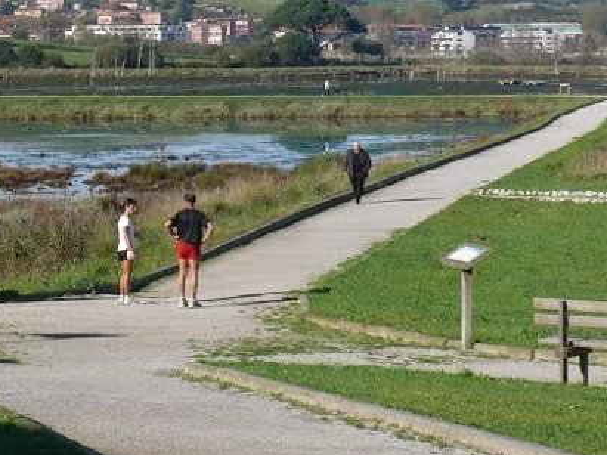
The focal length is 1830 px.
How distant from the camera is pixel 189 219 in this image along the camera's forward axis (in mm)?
24264

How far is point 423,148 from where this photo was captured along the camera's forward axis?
6654 centimetres

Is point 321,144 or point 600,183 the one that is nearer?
point 600,183

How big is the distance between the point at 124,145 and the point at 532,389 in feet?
193

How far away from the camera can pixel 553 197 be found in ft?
127

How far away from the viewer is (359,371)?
17505mm

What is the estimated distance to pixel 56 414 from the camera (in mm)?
14181

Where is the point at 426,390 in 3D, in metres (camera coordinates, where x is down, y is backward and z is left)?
(1.40, -15.68, -1.05)

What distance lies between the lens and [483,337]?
20.5m

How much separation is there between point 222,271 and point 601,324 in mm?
11020

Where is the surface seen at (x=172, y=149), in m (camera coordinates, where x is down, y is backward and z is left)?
(-3.00, -70.90, 5.08)

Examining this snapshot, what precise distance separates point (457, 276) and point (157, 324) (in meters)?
5.45

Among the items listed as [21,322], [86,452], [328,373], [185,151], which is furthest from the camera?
[185,151]

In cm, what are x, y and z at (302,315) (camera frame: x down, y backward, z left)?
(111, -2307, 2)

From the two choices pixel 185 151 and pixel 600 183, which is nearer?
pixel 600 183

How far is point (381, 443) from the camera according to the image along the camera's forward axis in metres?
12.8

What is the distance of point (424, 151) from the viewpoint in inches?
2509

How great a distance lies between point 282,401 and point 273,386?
1.74ft

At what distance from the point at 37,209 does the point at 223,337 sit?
2097 cm

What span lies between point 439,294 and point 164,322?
4.00 m

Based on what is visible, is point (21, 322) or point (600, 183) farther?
point (600, 183)

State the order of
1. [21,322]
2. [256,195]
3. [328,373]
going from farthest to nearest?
[256,195]
[21,322]
[328,373]

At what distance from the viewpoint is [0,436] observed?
40.8 ft
